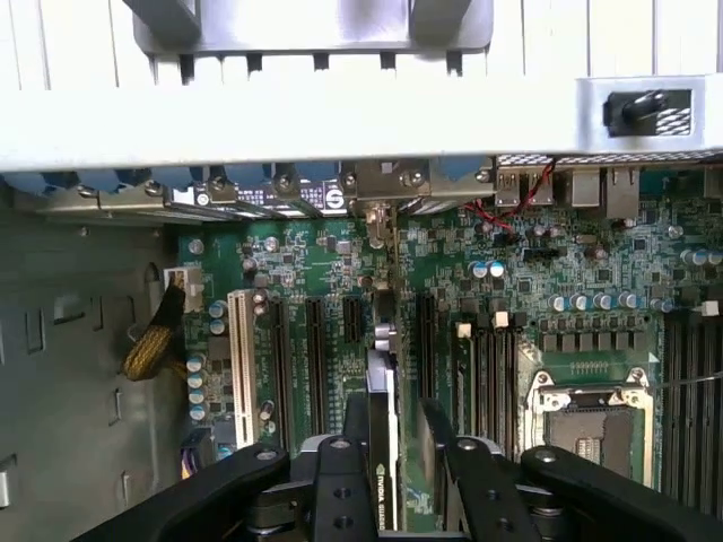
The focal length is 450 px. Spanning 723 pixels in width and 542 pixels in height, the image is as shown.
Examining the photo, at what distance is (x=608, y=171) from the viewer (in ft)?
0.712

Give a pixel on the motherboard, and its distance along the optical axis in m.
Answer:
(565, 294), 0.251 m

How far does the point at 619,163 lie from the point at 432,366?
0.460 ft

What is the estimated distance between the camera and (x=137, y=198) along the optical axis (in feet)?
0.448

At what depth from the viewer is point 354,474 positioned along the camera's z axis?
9.1 centimetres

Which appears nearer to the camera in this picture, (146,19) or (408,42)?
(146,19)

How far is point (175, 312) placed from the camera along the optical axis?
19.5cm

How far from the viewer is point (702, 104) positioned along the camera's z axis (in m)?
0.097

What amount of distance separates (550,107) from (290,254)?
173mm

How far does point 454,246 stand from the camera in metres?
0.249

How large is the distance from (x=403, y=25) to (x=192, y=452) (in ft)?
0.873

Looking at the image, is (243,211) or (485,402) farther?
(485,402)

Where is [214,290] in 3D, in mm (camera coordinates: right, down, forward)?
(-82, 8, 249)

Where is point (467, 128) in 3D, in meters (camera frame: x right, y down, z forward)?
(0.023, -0.032, 0.095)

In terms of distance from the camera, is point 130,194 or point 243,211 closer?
point 130,194

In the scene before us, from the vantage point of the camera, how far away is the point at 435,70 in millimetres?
263

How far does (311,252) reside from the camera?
248 mm

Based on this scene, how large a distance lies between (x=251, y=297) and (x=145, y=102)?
6.25 inches
